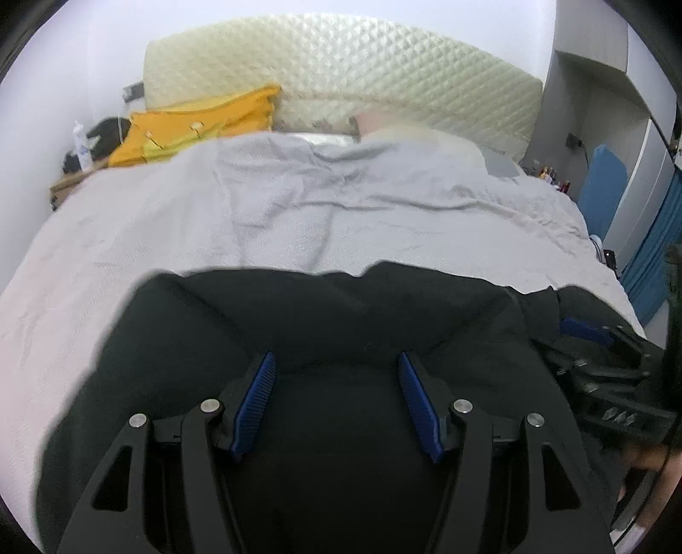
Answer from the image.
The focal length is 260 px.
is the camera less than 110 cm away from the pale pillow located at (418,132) yes
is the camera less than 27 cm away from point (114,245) no
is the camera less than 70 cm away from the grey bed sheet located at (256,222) yes
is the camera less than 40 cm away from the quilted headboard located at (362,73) no
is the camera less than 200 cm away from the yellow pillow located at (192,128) yes
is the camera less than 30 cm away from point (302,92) no
